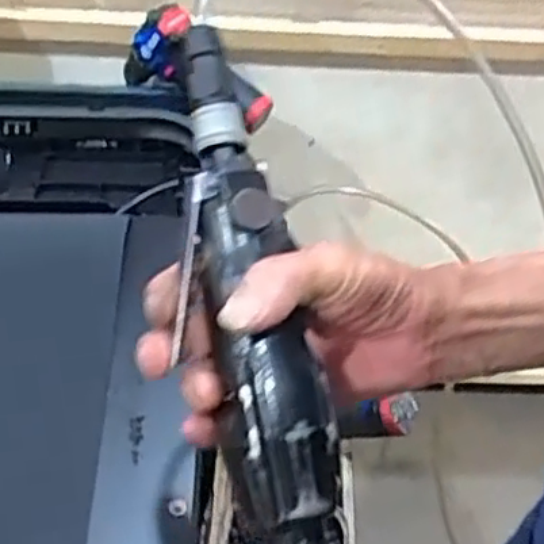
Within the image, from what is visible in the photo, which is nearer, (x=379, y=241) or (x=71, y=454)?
(x=71, y=454)

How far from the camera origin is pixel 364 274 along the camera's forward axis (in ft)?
1.266

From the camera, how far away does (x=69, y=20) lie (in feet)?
3.883

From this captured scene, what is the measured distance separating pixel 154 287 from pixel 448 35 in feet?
3.150

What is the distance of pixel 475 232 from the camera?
1393 mm

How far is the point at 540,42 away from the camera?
3.994 ft

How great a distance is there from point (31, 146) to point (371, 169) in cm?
61.4

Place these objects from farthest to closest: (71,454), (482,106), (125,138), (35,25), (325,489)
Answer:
(482,106)
(35,25)
(125,138)
(71,454)
(325,489)

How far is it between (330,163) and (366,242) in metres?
0.137

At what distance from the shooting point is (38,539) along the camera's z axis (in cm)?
65.7

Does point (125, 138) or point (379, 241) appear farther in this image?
point (379, 241)

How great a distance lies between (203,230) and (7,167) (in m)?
0.536

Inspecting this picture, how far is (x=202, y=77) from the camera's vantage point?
16.31 inches

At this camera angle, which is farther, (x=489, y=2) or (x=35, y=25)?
(x=489, y=2)

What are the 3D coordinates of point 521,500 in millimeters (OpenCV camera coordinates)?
(492, 450, 1634)

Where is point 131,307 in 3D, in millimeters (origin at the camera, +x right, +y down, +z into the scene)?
(-111, 29, 679)

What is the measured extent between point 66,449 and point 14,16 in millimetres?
728

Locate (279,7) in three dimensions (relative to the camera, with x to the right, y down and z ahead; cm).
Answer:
(1.6, -53.9, 174.2)

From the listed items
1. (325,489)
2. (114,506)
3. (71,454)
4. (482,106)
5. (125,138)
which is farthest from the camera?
(482,106)

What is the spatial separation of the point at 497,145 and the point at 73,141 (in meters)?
0.730

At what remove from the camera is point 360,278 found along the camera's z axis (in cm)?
38.5

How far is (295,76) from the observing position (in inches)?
48.17

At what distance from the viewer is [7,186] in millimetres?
870
